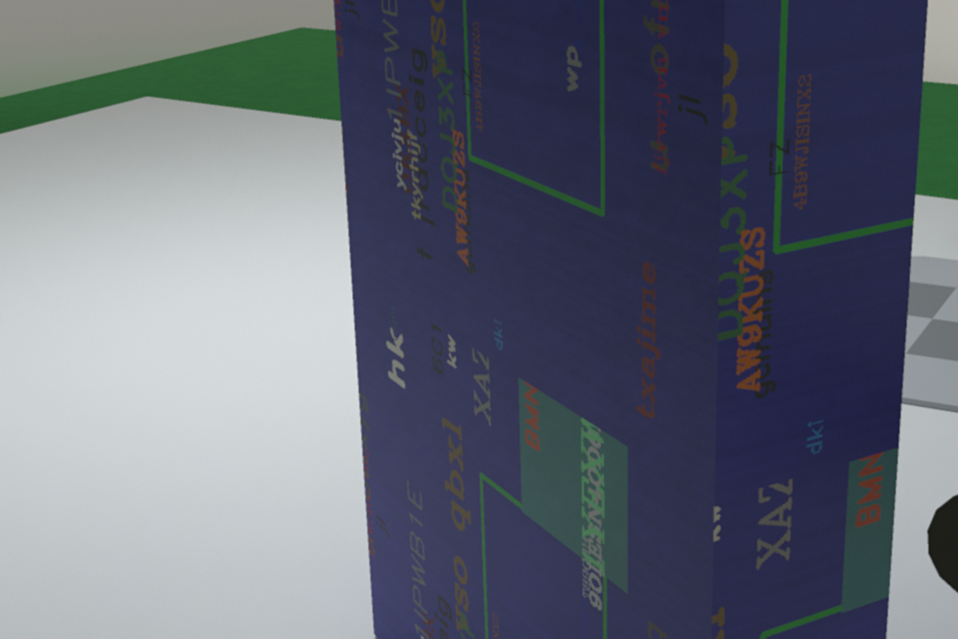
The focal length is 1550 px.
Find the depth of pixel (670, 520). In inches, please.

13.8in

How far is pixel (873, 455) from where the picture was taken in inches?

13.9in

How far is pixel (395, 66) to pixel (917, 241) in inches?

23.2in

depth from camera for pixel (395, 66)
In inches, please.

17.1in

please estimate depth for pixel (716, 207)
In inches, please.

12.3in

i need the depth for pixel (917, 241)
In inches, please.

37.2in

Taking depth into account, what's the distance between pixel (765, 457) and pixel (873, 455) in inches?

1.3in

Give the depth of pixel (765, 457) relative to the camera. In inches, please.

13.2in

